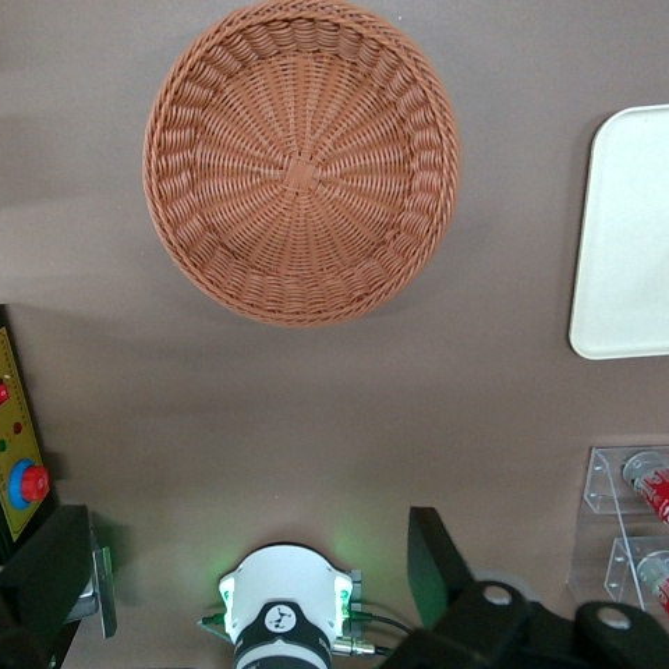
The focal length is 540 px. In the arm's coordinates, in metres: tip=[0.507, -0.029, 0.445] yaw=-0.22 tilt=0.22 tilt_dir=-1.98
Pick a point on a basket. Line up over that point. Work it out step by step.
Basket: pixel (301, 162)
Where the gripper would land: (295, 238)
Offset right in the image ≈ 0.006 m
Offset up in the image ≈ 0.077 m
Image right, in the arm's axes = (cos(yaw), sin(yaw)) = (cos(-0.22), sin(-0.22)) = (0.976, -0.218)
Image up, in the arm's axes = (-sin(yaw), cos(yaw)) = (0.218, 0.976)
Move = offset right × image right + offset up × image up = 0.006 × (0.976, -0.218) + 0.077 × (0.218, 0.976) = (0.023, 0.074) m
Target = tip + move = (0.507, -0.029) + (0.023, 0.074) = (0.530, 0.045) m
Length of the move = √(0.023² + 0.074²) = 0.077 m
Lined up already (within 0.02 m)? 0.077 ≥ 0.02, so no
